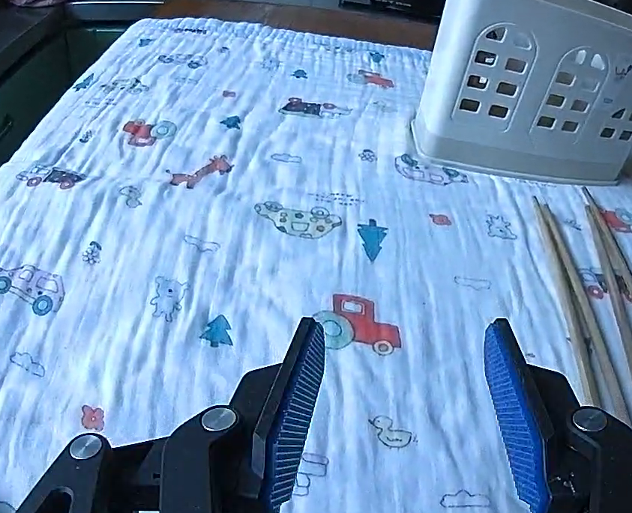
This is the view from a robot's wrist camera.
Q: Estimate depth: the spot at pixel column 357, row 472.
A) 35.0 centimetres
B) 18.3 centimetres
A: B
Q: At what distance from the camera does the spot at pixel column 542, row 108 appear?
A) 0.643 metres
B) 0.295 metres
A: B
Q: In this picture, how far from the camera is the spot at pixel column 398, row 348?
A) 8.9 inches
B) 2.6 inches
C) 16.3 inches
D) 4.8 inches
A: A
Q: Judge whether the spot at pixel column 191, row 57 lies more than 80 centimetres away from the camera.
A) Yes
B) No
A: B
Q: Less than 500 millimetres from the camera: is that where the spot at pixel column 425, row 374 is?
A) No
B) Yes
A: B
